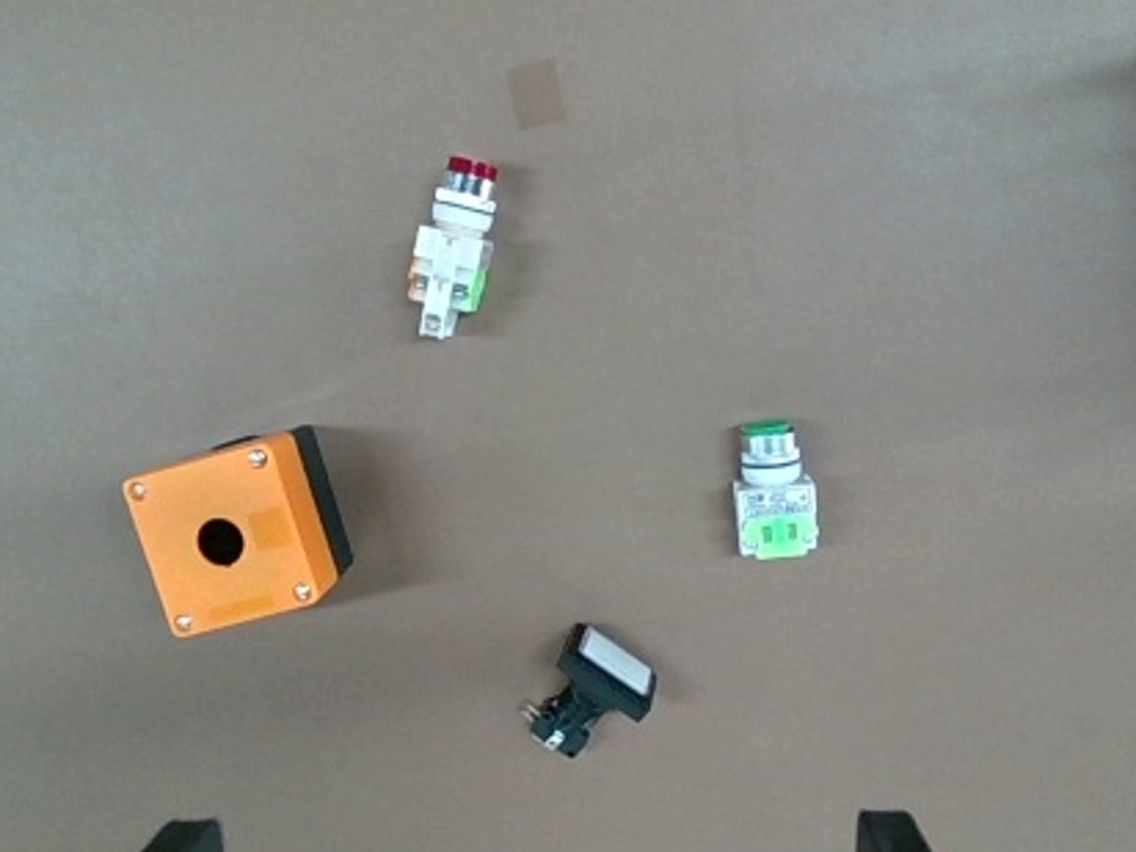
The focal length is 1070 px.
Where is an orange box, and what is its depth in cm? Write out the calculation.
Location: (235, 522)
Edge pixels: (150, 562), (334, 504)
Span in the image = sqrt((334 - 150)**2 + (562 - 504)**2) = 193 px
Actual span ~ 8.6 cm
Depth = focal length * actual span / span in the image = 1070 * 8.6 / 193 = 47.7 cm
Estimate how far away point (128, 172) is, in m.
0.514
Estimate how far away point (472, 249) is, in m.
0.484
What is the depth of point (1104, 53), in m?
0.496
